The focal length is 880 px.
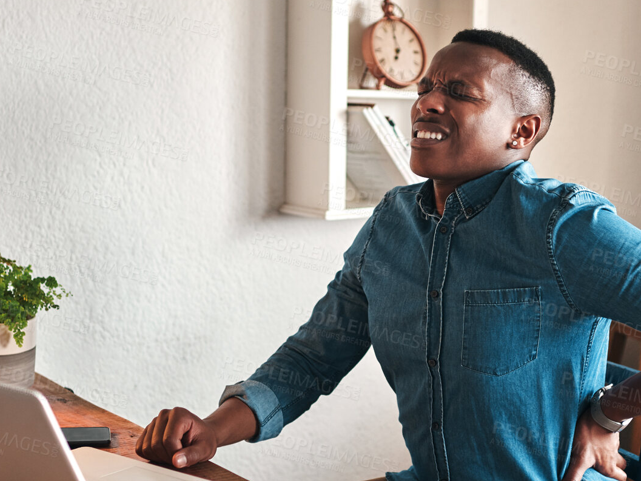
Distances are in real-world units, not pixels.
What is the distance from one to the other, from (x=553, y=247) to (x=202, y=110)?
3.35 feet

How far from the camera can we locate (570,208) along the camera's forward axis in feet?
4.13

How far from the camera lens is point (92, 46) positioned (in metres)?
1.86

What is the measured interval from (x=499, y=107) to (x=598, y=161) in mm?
1529

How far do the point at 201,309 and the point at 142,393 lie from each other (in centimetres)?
24

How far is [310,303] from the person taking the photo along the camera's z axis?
2.27m

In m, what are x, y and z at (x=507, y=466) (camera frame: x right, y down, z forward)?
(0.29, 0.35, 1.33)

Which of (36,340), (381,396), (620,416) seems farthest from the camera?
(381,396)

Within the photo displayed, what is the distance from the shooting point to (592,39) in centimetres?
275

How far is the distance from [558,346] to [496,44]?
1.62 ft

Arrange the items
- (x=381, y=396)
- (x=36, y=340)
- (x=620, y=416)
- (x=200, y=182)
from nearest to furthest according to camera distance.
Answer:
(x=620, y=416), (x=36, y=340), (x=200, y=182), (x=381, y=396)

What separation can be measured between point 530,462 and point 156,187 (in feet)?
3.45

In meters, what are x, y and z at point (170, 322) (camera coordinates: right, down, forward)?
(-0.35, 0.19, 2.04)

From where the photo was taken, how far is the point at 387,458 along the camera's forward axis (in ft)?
8.08

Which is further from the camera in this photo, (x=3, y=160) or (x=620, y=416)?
(x=3, y=160)

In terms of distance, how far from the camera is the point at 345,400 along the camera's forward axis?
2372mm

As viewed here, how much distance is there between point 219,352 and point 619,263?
3.81 feet

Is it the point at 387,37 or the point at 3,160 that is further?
the point at 387,37

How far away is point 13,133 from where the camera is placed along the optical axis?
69.7 inches

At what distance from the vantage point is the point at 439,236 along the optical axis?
1.42 m

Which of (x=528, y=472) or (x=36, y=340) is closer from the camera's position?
(x=528, y=472)

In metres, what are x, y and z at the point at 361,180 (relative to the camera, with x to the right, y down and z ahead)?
(0.10, -0.15, 2.21)

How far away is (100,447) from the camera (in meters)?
1.27
